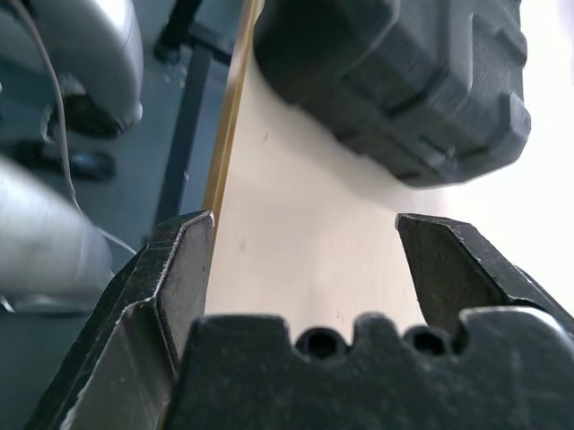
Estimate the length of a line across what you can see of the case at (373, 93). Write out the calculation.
Actual size ≈ 12.3 cm
Edge pixels: (277, 93), (523, 93)
Apparent size = 523 − 277 = 246 px
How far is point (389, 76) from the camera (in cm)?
14.1
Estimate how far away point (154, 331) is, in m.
0.062
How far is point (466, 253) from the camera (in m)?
0.070
